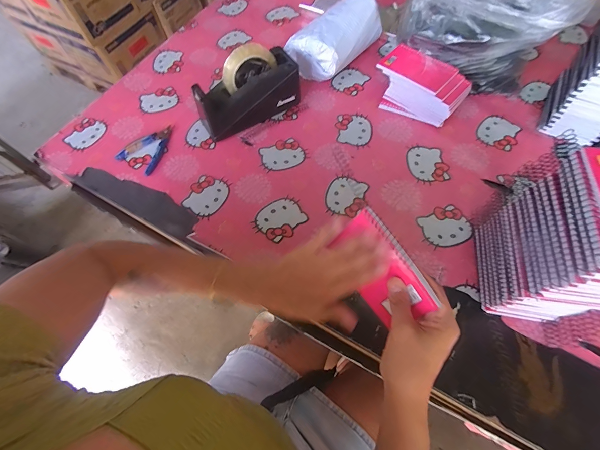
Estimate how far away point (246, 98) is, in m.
0.545
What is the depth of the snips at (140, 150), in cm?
60.1
